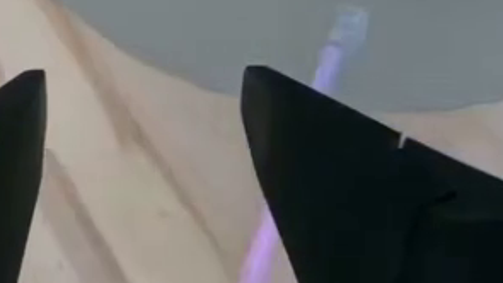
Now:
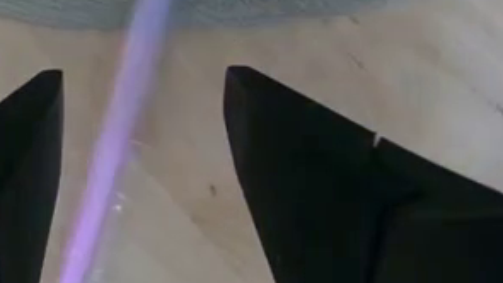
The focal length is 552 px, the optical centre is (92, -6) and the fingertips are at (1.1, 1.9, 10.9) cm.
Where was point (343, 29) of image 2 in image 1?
[438, 121]
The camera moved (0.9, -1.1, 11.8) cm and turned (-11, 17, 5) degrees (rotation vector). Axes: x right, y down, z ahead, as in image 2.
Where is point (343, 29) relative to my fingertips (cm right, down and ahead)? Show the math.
Match in image 1: (438, 121)
Lens distortion: small
Without the rotation = (438, 121) rotated by (11, -17, -5) degrees = (240, -16)
Shift in x = 240 - 343 = -103 px
Pixels from centre = 240 - 92 = 148 px
Depth = (focal length × move right - pixels from centre × move ahead) / shift = (552 × 0.9 - 148 × 11.8) / (-103) = (496.8 - 1746.4) / (-103) = -1249.6 / (-103) = 12.1 cm
Right of the camera = (x - centre x) × depth / focal length = (343 - 92) × 12.1 / 552 = 5.5 cm
Down from the camera = (y - centre y) × depth / focal length = (29 - (-6)) × 12.1 / 552 = 0.8 cm
From the fingertips = (right, down, depth) - fingertips = (5.5, 0.8, 12.1) - (1.1, 1.9, 10.9) = (4.4, -1.1, 1.2) cm
Between the fingers? maybe
